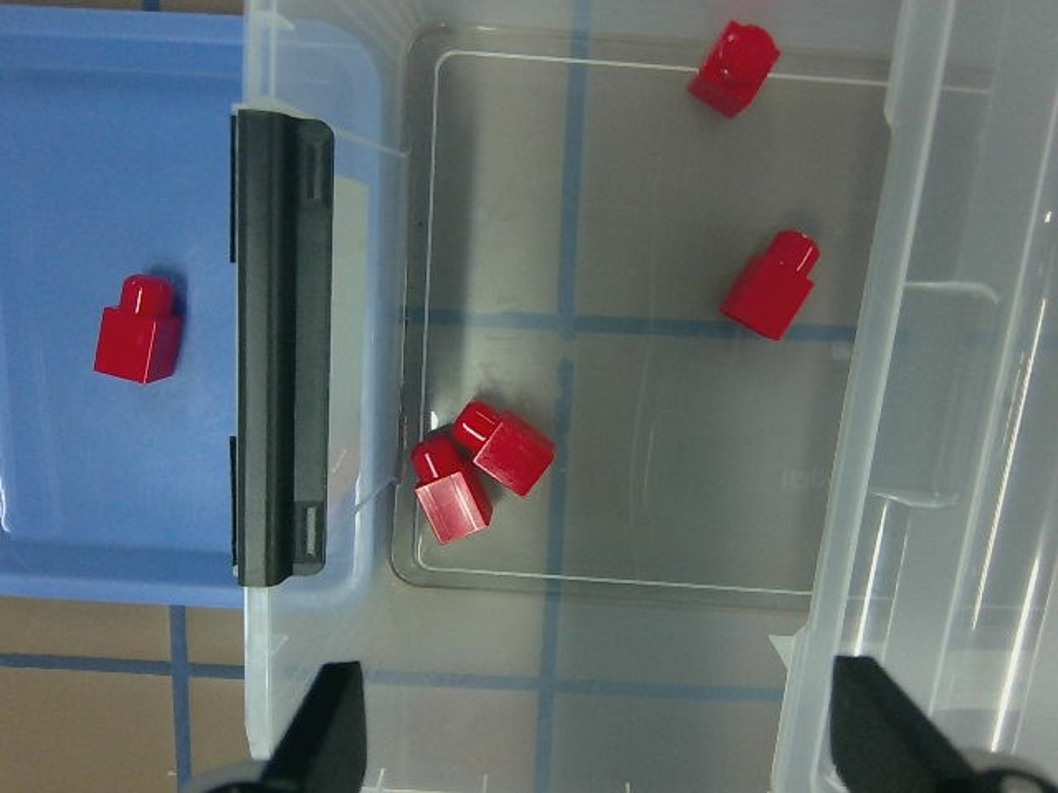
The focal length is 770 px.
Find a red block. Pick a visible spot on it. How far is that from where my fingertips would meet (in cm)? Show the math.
Where the fingertips would meet: at (592, 674), depth ≈ 16.0 cm
Red block: at (138, 347), depth ≈ 42.7 cm
Ahead = object depth - fingertip depth = 42.7 - 16.0 = 26.7 cm
Right of the fingertips ≈ -23.3 cm
Down from the fingertips ≈ -8.6 cm
Total distance = sqrt(ahead^2 + right^2 + down^2) = sqrt(26.7^2 + (-23.3)^2 + (-8.6)^2) = 36.5 cm
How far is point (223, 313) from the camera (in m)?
0.454
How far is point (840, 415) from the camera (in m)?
0.462
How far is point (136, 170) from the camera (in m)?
0.438
